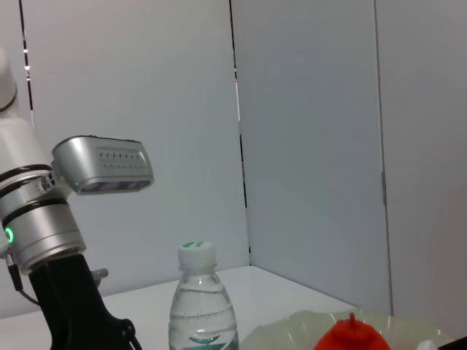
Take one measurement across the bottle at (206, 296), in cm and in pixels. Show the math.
Actual size ≈ 4.8 cm
Opposite edges: (174, 296), (228, 296)
Size in pixels = 228 - 174 = 54 px
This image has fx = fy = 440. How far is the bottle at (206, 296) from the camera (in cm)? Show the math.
Depth = focal length × actual size / size in pixels = 440 × 4.8 / 54 = 39.1 cm
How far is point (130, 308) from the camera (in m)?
0.758
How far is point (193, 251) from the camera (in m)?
0.369
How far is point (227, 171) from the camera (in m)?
0.955
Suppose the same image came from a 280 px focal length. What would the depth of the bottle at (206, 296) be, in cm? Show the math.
Depth = focal length × actual size / size in pixels = 280 × 4.8 / 54 = 24.9 cm
